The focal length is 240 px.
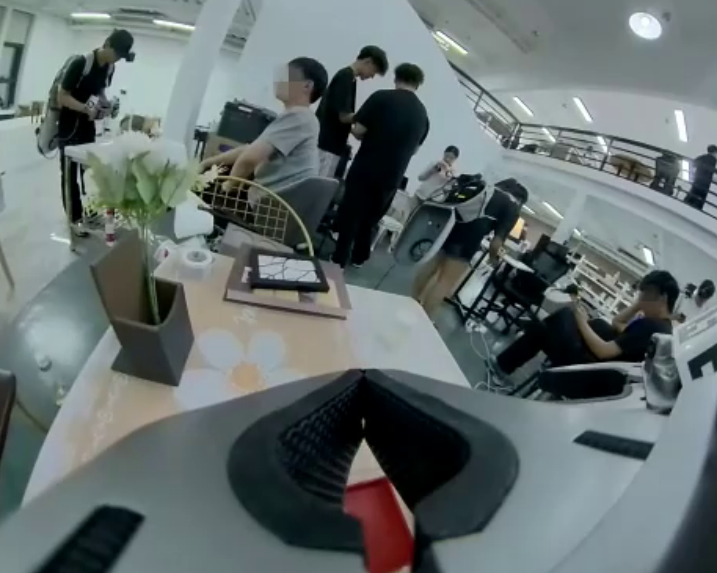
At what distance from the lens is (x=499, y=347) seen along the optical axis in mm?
1997

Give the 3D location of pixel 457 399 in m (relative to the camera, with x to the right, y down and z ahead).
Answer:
(0.036, 0.042, 0.080)

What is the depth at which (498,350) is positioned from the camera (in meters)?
1.934

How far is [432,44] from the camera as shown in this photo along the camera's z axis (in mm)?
2171

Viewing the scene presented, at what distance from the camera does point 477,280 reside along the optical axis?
2646 millimetres

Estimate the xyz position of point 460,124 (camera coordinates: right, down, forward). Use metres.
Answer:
(1.597, -2.467, 2.969)

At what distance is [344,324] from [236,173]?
2.624 ft

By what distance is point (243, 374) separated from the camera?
30.0cm

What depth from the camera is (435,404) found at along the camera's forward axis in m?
0.078

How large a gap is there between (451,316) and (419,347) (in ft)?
6.017

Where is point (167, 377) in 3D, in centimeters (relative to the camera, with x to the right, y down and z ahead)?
(-22.2, 11.3, 22.9)

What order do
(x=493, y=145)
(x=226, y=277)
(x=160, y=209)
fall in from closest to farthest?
(x=160, y=209), (x=226, y=277), (x=493, y=145)

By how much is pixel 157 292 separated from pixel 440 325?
199.1 centimetres

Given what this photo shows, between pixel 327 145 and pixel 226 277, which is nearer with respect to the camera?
pixel 226 277

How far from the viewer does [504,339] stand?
2159 mm

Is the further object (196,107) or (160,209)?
(196,107)

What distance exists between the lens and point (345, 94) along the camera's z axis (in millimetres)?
1426

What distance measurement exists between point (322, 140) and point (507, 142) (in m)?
4.969

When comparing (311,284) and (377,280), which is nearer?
(311,284)

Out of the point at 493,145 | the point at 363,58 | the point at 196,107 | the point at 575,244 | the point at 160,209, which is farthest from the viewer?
the point at 493,145

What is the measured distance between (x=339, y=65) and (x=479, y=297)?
3045mm

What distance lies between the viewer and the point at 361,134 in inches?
62.52

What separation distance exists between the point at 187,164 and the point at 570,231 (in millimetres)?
5277
